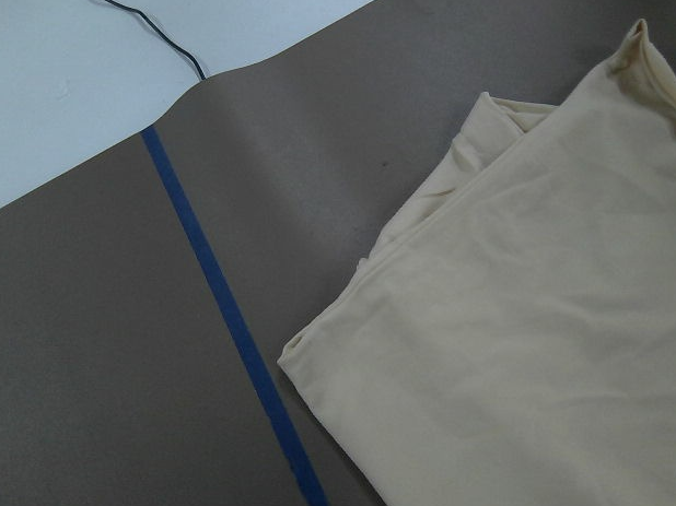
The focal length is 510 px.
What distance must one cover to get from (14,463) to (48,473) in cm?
2.3

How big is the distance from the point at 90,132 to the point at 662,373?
502 millimetres

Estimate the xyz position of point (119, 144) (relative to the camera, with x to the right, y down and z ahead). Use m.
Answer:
(-0.149, -0.074, 0.349)

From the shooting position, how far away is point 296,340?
27.6 cm

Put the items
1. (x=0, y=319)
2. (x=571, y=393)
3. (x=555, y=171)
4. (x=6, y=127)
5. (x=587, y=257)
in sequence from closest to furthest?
(x=571, y=393)
(x=587, y=257)
(x=555, y=171)
(x=0, y=319)
(x=6, y=127)

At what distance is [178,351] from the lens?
0.287 meters

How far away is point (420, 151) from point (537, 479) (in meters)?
0.186

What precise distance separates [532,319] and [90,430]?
0.244 metres

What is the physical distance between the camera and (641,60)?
290mm

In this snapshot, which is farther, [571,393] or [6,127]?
[6,127]

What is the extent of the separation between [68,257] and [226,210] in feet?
0.350

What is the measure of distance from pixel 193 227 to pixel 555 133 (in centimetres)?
22.3

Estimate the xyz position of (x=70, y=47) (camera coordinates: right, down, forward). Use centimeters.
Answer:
(-28.7, -22.1, 54.6)

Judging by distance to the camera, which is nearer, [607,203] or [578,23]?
[607,203]

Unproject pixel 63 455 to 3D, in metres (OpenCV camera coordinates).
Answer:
(-0.149, 0.110, 0.277)

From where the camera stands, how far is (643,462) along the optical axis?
227mm

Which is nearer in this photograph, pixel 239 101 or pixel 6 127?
pixel 239 101

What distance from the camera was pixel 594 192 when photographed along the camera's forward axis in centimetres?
27.7

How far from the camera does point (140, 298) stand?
0.995 feet

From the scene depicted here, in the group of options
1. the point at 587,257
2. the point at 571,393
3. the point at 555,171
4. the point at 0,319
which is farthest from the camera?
the point at 0,319

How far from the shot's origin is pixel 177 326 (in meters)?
0.292

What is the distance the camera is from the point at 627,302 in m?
0.253

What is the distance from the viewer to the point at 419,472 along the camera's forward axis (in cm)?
24.2
